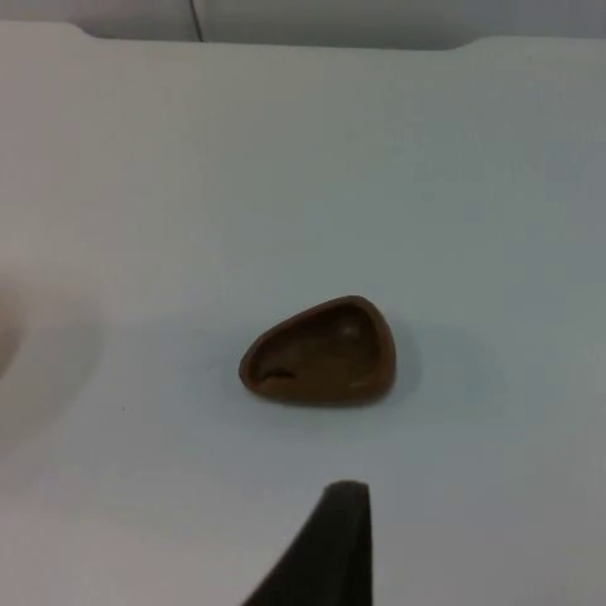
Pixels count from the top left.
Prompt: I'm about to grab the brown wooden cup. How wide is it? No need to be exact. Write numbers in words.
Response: sixty-five millimetres

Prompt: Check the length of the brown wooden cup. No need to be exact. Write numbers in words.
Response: ninety-one millimetres

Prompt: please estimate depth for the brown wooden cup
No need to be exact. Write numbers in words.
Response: four hundred seventy-five millimetres

